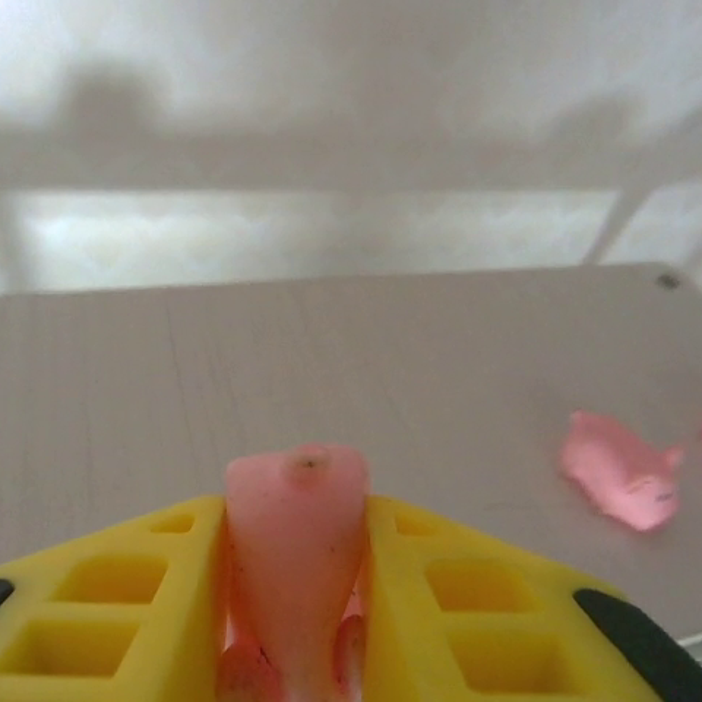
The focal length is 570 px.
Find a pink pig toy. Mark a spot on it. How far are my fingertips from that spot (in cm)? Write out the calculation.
Where the fingertips would meet: pixel (294, 527), depth ~ 9.5 cm
Pink pig toy: pixel (628, 478), depth ~ 21.1 cm
Forward = object depth - fingertip depth = 21.1 - 9.5 = 11.6 cm
Right of the fingertips ~ 12.5 cm
Down from the fingertips ~ 1.9 cm
Distance = sqrt(forward**2 + right**2 + down**2) = sqrt(11.6**2 + 12.5**2 + 1.9**2) = 17.2 cm
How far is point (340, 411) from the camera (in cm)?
24.3
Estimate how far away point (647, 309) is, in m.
0.331
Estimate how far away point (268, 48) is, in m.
0.300
